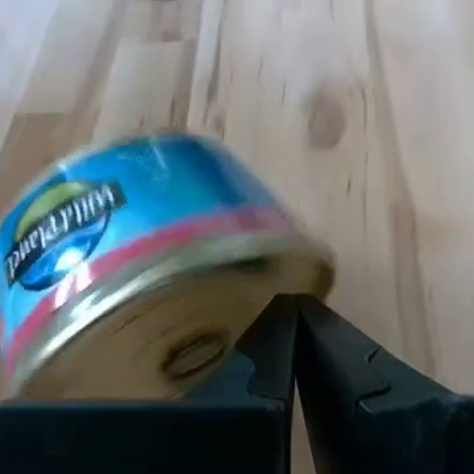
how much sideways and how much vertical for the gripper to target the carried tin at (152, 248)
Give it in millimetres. 29 to the left and 27 up
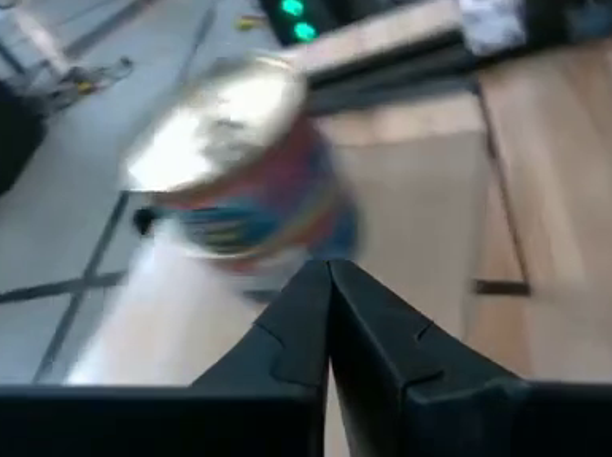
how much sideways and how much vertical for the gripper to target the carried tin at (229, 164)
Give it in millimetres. 31 to the left and 1 up
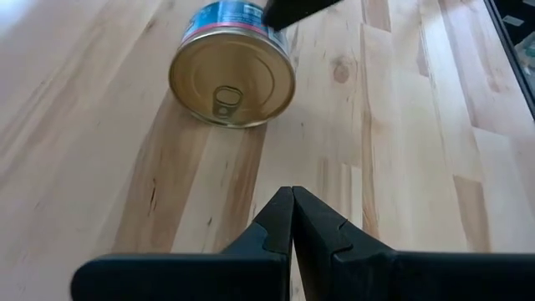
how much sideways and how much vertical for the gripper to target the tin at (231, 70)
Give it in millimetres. 35 to the left and 45 up
